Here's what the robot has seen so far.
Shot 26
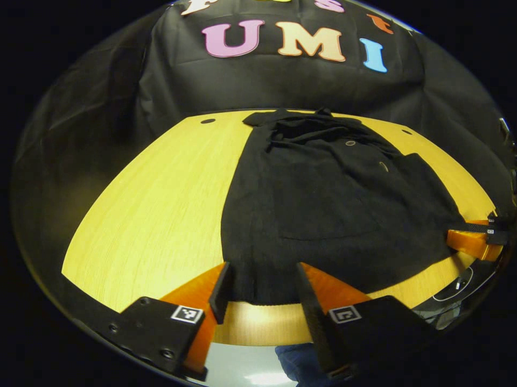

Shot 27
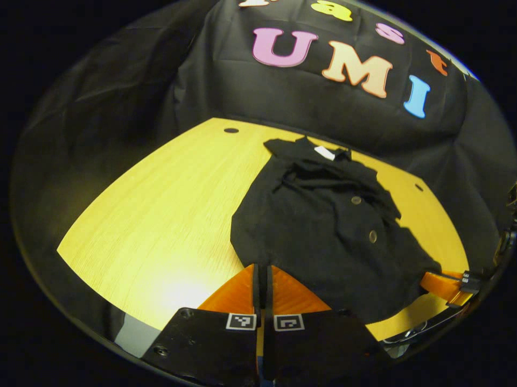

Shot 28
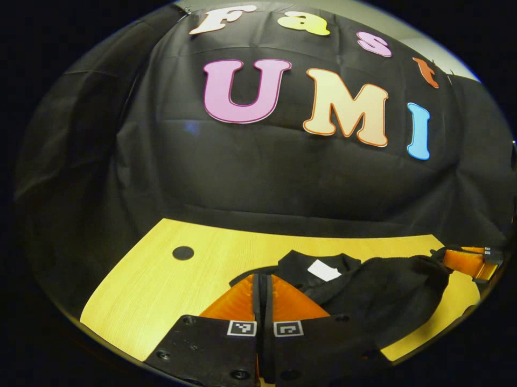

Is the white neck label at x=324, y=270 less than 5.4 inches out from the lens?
No.

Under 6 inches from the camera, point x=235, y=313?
Yes.

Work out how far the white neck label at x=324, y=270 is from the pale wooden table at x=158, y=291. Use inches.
Looks like 13.5 inches.

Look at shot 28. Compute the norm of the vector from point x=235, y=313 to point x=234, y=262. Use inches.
My estimate is 10.4 inches.

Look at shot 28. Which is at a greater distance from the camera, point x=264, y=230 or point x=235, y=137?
point x=264, y=230

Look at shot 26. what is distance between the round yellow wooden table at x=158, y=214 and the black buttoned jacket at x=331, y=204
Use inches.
8.0 inches or so.

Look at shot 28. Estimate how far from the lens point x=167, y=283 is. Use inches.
I'd say 9.4 inches.

